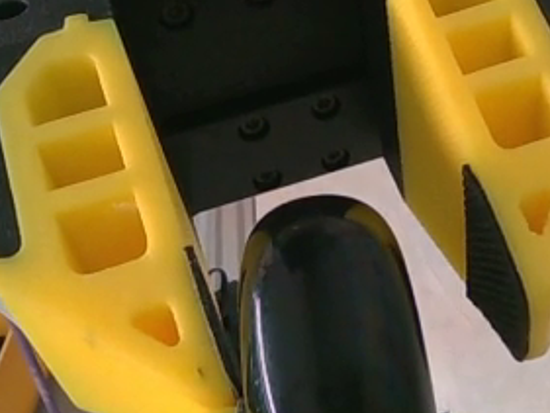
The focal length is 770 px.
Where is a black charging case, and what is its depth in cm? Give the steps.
Location: (331, 349)
Edge pixels: (245, 412), (430, 381)
Size in the image = √((430 - 245)² + (412 - 381)²) = 188 px
Real size ≈ 1.9 cm
Distance from the camera = focal length × real size / size in the image = 770 × 1.9 / 188 = 7.8 cm
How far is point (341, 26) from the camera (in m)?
0.146
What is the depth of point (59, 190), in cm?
10.0
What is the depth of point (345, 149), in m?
0.161
